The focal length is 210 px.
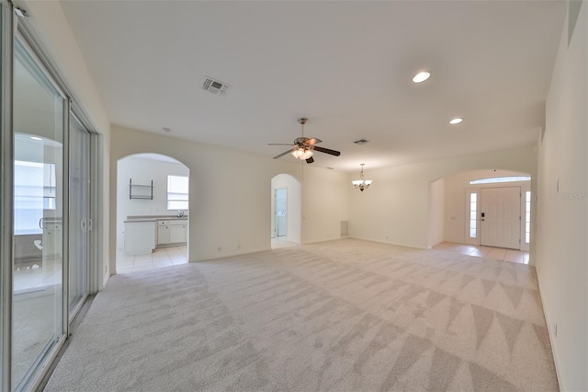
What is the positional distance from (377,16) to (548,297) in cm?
353

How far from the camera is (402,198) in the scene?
716 centimetres

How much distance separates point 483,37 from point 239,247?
18.6ft

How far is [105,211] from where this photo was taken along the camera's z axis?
3.43 meters

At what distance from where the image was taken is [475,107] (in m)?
3.01

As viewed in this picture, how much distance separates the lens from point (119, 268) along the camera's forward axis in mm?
4441

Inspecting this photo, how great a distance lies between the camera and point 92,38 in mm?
1880

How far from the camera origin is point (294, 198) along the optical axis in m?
7.70

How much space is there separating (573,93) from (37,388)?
4456mm

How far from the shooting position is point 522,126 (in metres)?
3.71

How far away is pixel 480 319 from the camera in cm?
255

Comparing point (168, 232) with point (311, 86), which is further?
point (168, 232)

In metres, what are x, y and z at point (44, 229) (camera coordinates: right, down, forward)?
(-2.33, 0.31, 1.97)

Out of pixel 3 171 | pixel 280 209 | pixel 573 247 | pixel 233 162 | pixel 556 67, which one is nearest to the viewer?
pixel 3 171

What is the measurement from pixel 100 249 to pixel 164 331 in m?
2.00

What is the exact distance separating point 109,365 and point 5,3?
8.41 ft

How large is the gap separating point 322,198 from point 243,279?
4.79 meters

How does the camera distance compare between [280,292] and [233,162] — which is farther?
[233,162]

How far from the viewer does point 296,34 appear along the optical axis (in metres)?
1.79

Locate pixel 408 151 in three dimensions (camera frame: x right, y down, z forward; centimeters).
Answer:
(290, -113, 536)

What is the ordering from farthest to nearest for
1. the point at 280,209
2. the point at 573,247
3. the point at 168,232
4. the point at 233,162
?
1. the point at 280,209
2. the point at 168,232
3. the point at 233,162
4. the point at 573,247

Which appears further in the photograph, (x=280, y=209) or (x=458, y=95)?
(x=280, y=209)

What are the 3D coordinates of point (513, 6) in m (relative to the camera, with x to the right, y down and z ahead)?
(1.57, -1.35, 1.51)
